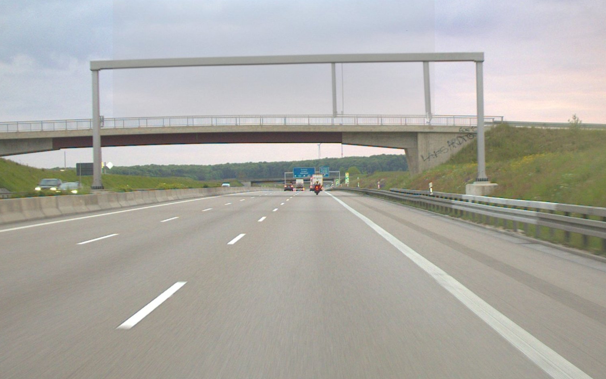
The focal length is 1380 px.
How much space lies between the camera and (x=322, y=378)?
34.6 feet

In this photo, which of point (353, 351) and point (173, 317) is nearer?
point (353, 351)

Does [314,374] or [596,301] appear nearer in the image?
[314,374]

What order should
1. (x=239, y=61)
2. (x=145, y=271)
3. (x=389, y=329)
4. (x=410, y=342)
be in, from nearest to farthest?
(x=410, y=342), (x=389, y=329), (x=145, y=271), (x=239, y=61)

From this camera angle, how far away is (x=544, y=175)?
67911mm

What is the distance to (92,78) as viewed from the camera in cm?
7297

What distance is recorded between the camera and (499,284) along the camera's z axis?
2000 cm

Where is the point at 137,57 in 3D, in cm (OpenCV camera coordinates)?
(-878, -696, 7331)

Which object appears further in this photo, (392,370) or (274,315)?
(274,315)

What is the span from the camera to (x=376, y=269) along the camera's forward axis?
22900mm

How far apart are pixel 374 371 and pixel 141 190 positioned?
68.7 m

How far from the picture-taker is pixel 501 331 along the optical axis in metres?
13.8

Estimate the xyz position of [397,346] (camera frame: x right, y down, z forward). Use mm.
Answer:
(873, 1433, 12668)

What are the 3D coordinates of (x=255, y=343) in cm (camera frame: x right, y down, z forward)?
(-44, 141, 1279)

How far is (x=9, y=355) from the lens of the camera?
12.0 m

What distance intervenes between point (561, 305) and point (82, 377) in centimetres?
770

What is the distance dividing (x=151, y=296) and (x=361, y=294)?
273cm

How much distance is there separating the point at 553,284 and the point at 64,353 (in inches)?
379

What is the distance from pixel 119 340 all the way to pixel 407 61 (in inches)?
2397

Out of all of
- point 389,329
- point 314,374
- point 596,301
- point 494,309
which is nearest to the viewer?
point 314,374

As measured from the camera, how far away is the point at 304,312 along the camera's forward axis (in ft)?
51.8

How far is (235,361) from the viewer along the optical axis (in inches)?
455

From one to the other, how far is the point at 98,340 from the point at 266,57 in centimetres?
6091
